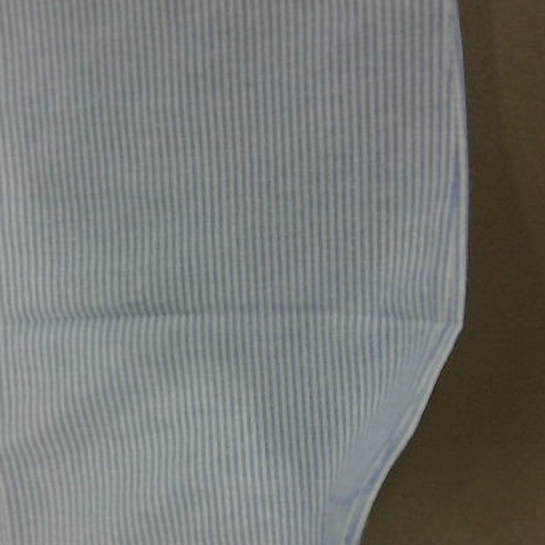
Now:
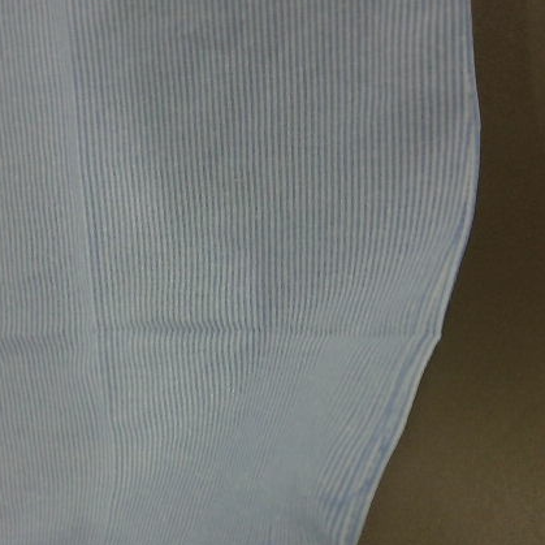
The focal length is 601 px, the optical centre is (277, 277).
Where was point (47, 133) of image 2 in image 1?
out of view
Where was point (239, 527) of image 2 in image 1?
out of view
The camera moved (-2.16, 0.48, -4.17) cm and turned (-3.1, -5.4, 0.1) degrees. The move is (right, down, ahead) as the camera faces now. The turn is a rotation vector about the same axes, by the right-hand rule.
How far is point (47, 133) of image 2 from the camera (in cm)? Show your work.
Same point in image 1: out of view, so can't triangulate
Depth by eye ≈ 22.8 cm
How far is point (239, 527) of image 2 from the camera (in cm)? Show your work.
Same point in image 1: out of view, so can't triangulate
Depth by eye ≈ 22.8 cm
